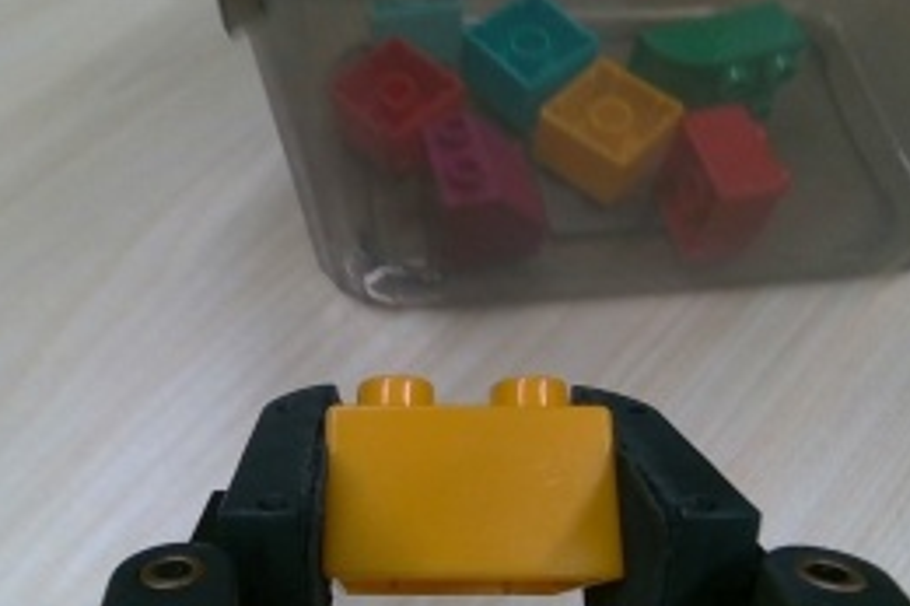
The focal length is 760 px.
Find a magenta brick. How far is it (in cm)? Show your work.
Position in the image: (488, 222)
Edge pixels: (435, 192), (537, 183)
Apparent size = sqrt((537 - 435)**2 + (192 - 183)**2) = 102 px
Physical size ~ 2.3 cm
Distance from the camera = focal length * physical size / apparent size = 760 * 2.3 / 102 = 17.1 cm
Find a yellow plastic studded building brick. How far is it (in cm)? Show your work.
Position in the image: (467, 488)
Edge pixels: (472, 408), (472, 593)
Apparent size = 593 - 408 = 185 px
Physical size ~ 2.2 cm
Distance from the camera = focal length * physical size / apparent size = 760 * 2.2 / 185 = 9.0 cm
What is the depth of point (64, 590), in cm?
19.9
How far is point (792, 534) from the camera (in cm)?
20.1
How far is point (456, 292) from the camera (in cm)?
22.3
